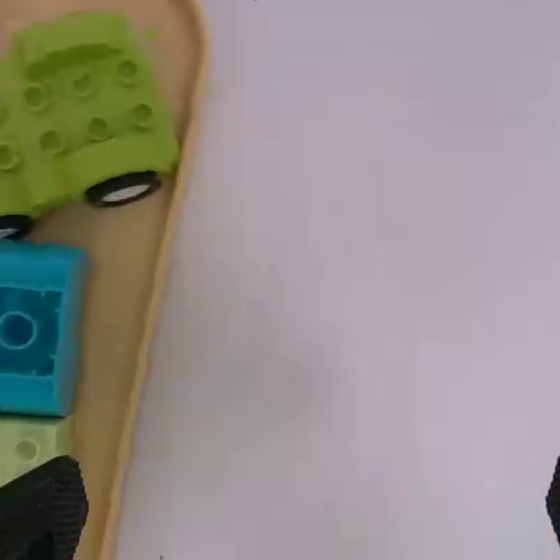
Q: what's the side-to-side gap from the fingers to the teal block at [16, 328]
[A] right: 102 millimeters [B] left: 102 millimeters
A: B
Q: How far ahead of the fingertips is the teal block at [16, 328], measured along the gripper's pointing direction?
[A] 116 millimeters [B] 74 millimeters [C] 47 millimeters [D] 30 millimeters
A: B
